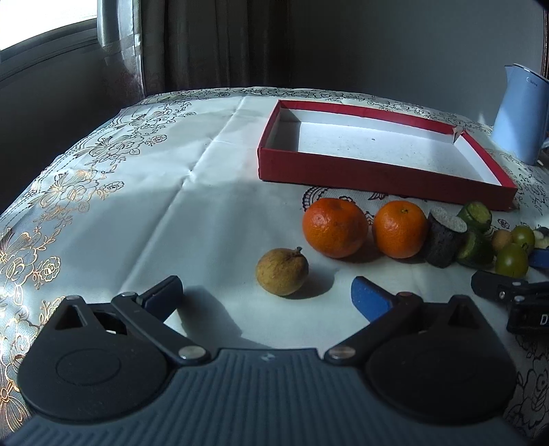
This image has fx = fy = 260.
When you look at this picture and think about how far things are from the camera, which would you say is nearer, the spot at (150, 296) or the spot at (111, 200)? The spot at (150, 296)
I'd like the distance from the camera to the spot at (116, 183). Roughly is fine. 25 centimeters
What is the distance between the camera and the spot at (465, 131)? Roughly is fine. 32 centimeters
Camera-to-spot at (206, 119) range? Roughly is fine. 39 centimeters
The spot at (101, 160) — depth? Roughly is fine. 29 centimeters
Depth of the spot at (282, 121) from the viewer? Roughly is fine. 37 centimeters
In three-dimensional space, how far apart are the spot at (111, 200) and the spot at (465, 131)? Roughly is fine. 52 centimeters
